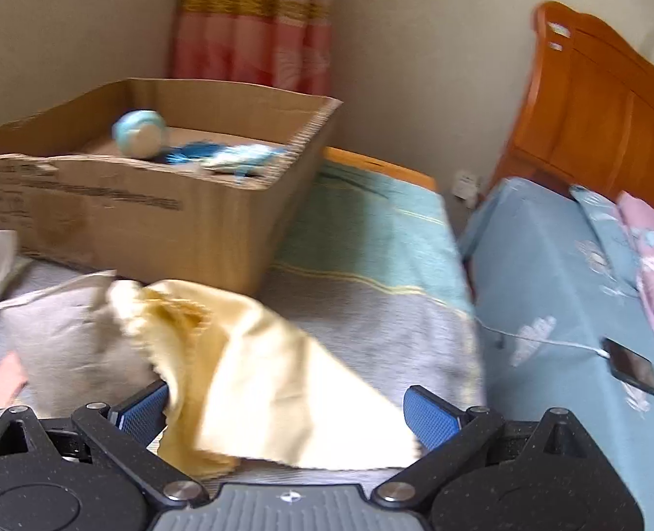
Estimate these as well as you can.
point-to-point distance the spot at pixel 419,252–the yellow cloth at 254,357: 17.2 cm
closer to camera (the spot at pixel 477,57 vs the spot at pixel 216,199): The spot at pixel 216,199
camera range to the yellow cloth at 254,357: 15.8 cm
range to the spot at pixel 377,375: 18.0 cm
